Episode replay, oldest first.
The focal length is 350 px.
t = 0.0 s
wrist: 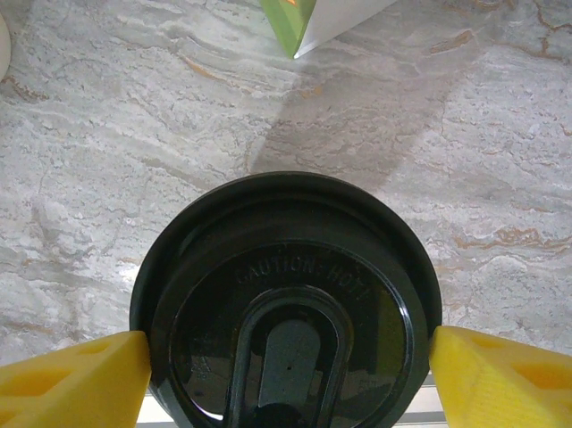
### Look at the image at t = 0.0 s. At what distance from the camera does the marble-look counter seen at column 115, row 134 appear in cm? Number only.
19.1

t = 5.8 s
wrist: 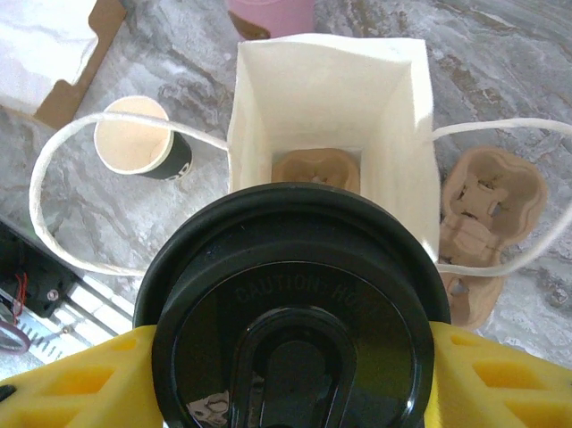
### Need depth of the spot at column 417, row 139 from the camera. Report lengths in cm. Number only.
21.1

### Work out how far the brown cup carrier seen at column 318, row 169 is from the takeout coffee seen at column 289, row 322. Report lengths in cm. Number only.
36.2

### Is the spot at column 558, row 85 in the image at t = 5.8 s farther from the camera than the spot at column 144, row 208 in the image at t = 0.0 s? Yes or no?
yes

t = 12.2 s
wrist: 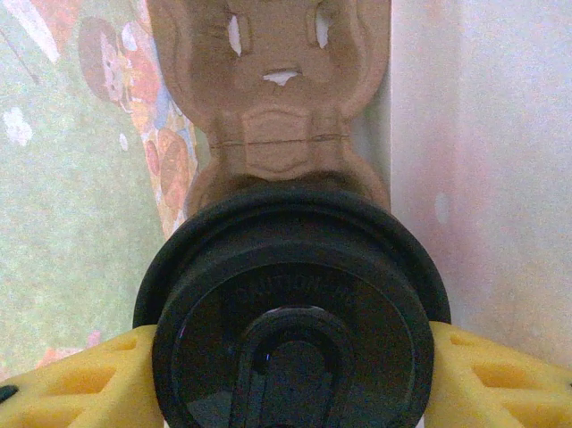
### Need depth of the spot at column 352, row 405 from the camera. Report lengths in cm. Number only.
8.5

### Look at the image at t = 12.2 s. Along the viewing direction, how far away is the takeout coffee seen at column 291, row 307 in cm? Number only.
7.7

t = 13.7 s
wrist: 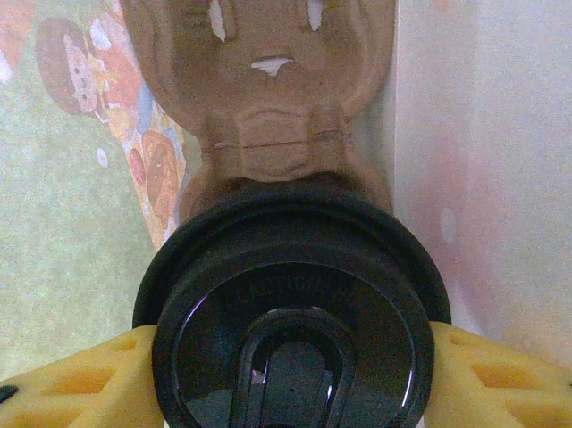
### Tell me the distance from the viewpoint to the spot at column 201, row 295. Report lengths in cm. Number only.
7.5

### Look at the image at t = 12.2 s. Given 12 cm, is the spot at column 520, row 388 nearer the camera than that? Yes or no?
yes

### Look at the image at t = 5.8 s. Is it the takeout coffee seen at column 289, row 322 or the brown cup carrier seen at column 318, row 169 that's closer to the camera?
takeout coffee

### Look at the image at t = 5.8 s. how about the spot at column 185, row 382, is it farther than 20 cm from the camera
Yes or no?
no

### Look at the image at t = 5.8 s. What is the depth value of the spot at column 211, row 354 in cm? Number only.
8.2

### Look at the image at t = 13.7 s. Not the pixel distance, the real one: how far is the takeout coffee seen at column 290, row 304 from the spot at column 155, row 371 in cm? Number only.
3.8

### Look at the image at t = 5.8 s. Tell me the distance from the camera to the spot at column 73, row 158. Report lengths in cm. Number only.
50.0

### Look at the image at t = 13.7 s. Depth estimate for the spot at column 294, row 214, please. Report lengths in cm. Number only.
8.7

